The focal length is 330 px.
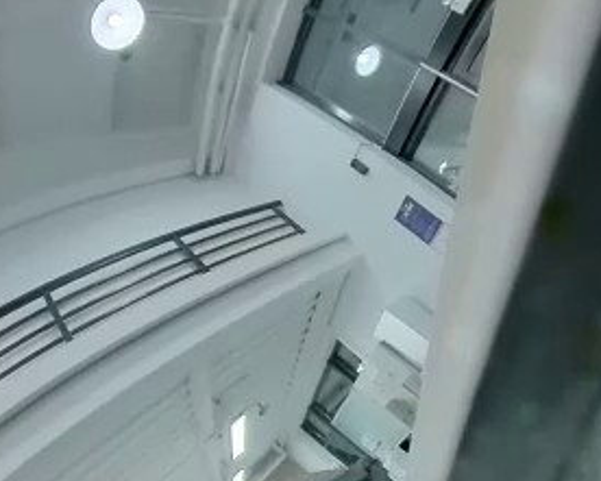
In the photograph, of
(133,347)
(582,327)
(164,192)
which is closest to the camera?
(582,327)

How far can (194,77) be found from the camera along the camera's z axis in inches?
187.54

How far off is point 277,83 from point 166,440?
4.132 meters

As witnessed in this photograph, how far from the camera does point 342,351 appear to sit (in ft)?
15.667

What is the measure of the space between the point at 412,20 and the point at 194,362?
347.0cm

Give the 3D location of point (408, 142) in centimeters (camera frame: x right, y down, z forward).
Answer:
(98.7, -99.0, 315.3)

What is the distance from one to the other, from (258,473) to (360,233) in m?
5.010

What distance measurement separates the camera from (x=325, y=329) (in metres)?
4.351

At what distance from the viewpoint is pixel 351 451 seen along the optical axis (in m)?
5.299

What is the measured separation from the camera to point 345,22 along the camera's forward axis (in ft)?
11.254

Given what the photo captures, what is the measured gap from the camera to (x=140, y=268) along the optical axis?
10.142 feet

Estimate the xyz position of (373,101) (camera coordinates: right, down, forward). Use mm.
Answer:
(665, -1453, 3380)

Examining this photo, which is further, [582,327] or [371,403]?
[371,403]

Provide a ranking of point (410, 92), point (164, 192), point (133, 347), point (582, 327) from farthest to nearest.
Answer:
point (164, 192) > point (410, 92) > point (133, 347) > point (582, 327)

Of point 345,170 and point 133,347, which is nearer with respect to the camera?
point 133,347

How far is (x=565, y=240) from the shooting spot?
53 millimetres

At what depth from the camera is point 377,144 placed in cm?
338.6

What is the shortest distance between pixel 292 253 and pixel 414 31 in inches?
93.88

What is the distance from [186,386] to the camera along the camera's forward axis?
10.027 ft

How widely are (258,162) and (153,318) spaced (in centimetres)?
256.7

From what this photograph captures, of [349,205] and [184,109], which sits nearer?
[349,205]

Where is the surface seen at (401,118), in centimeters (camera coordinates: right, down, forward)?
(89.6, -120.5, 310.7)

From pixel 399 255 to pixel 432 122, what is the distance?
1.330 metres
